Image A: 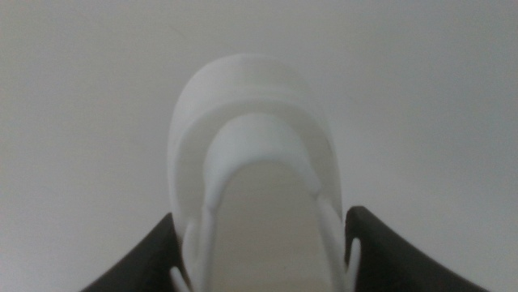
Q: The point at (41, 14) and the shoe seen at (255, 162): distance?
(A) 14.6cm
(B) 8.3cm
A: A
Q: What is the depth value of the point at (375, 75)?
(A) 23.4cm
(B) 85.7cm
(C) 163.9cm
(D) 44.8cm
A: A
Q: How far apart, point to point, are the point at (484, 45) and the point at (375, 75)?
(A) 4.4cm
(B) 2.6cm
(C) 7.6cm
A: C
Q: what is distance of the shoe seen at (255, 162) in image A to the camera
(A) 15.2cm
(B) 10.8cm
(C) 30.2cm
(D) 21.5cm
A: D
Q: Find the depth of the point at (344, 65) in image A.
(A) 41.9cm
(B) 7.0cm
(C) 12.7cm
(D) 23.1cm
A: D
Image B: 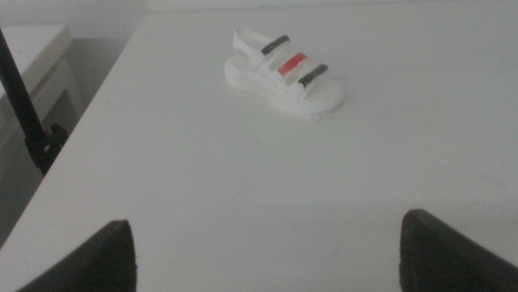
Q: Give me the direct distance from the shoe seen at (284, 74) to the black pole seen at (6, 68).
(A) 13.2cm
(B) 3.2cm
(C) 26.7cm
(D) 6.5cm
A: C
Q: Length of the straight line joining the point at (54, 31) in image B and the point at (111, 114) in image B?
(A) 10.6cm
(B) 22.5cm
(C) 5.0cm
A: B
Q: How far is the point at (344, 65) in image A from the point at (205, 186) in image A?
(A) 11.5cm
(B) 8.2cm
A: A
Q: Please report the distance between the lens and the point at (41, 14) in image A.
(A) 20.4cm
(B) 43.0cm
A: A
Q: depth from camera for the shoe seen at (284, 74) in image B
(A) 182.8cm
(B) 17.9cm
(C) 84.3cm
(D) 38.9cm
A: D
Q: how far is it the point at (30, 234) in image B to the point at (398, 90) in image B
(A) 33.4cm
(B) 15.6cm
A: A
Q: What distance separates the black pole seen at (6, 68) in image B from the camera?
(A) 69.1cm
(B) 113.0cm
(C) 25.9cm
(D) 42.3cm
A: D
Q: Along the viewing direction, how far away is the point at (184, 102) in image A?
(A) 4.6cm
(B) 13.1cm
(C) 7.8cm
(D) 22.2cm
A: D
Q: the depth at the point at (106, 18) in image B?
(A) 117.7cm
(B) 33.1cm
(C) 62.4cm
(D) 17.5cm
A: C
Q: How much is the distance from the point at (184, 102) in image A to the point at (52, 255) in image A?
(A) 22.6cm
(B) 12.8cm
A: B
